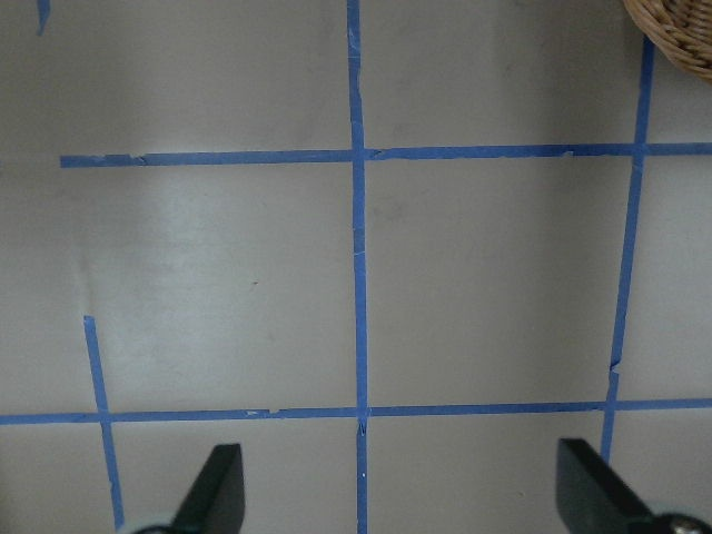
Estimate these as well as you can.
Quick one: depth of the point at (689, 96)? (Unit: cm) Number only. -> 42.3
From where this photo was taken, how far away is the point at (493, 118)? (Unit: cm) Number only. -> 42.5
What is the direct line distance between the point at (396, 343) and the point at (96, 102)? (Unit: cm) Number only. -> 32.6
